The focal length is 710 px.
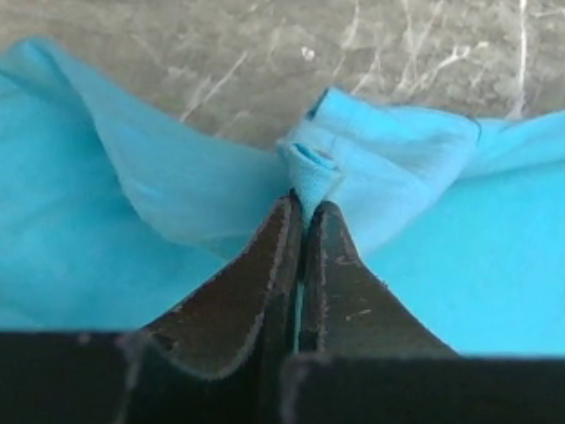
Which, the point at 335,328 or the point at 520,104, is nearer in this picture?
the point at 335,328

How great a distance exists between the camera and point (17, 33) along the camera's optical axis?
288 millimetres

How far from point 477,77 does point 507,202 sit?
7.4cm

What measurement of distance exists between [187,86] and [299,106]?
5.8 cm

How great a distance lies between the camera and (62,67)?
279 millimetres

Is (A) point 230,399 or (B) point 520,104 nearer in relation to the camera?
(A) point 230,399

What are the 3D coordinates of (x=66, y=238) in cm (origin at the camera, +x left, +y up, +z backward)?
(8.4, -1.0, -28.9)

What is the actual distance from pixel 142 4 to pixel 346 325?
0.851 ft

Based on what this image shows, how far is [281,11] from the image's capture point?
0.34 metres

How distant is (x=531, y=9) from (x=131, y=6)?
25.1 centimetres

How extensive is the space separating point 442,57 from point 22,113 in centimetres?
22.3

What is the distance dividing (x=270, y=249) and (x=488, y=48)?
0.33 metres

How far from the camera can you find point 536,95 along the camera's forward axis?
0.42m

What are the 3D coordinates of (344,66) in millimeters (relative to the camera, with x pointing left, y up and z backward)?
(-32, 75, -358)

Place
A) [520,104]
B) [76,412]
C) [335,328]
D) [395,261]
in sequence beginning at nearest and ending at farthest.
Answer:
[76,412], [335,328], [395,261], [520,104]

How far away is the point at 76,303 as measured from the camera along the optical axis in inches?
11.43

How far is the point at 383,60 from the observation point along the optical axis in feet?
1.21

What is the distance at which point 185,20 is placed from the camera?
1.049 ft

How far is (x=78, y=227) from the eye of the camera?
11.44 inches

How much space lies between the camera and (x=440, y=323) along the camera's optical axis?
377 millimetres

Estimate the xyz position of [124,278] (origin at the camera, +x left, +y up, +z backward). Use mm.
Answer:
(64, -26, -298)

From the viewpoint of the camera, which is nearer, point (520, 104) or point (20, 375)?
point (20, 375)

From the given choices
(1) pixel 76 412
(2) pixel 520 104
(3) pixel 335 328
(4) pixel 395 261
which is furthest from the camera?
(2) pixel 520 104
